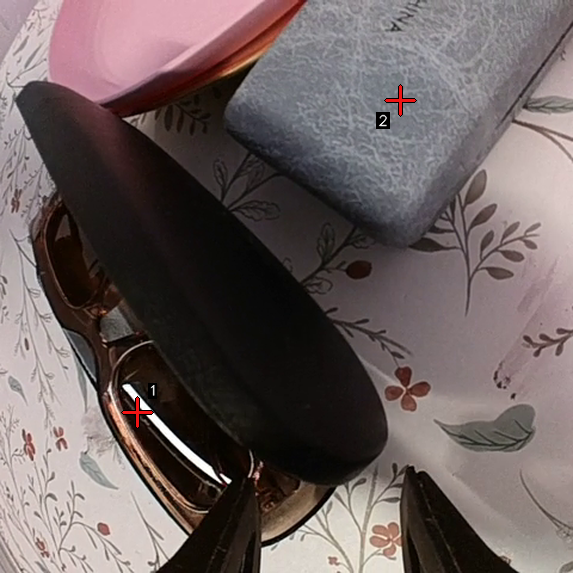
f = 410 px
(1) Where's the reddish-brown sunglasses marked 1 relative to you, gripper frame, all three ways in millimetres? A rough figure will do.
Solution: 55 millimetres left, 9 millimetres up and 18 millimetres forward from the fingertips.
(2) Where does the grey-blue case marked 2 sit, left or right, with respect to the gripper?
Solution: For the grey-blue case marked 2, it's right.
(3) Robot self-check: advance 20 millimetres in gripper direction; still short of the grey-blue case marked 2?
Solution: yes
